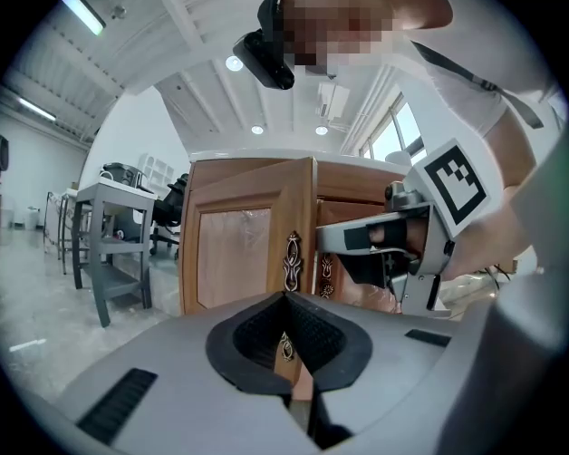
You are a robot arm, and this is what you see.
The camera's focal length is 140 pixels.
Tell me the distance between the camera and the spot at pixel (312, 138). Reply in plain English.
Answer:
Roughly 22.2 feet from the viewpoint.
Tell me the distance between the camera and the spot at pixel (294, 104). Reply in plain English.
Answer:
Roughly 16.4 feet from the viewpoint.
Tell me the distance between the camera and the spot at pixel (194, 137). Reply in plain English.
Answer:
Roughly 22.8 feet from the viewpoint.
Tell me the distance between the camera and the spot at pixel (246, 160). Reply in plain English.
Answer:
Roughly 0.9 feet from the viewpoint.
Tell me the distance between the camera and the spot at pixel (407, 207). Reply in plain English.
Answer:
Roughly 0.4 feet from the viewpoint.
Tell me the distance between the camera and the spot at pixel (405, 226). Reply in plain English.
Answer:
Roughly 0.4 feet from the viewpoint.
